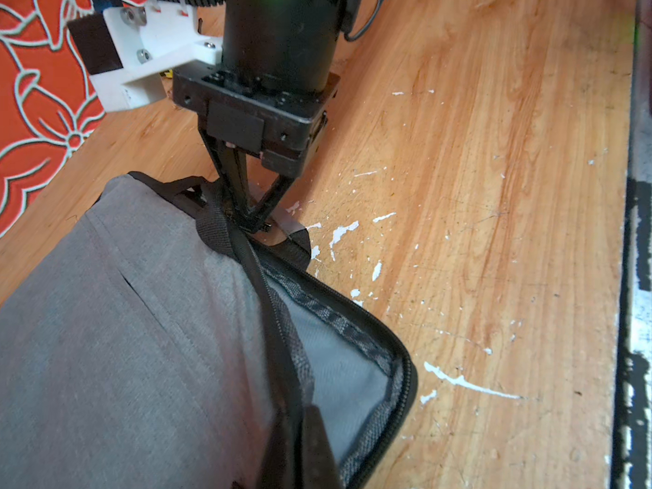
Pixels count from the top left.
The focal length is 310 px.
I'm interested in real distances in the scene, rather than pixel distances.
[INFO] the spot at (130, 97)–the spot at (396, 447) distance: 25.3 centimeters
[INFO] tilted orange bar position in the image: not found
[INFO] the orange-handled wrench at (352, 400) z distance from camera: orange-handled wrench not found
[INFO] the spot at (298, 150)-to-spot at (346, 346) depth gap: 5.4 centimeters
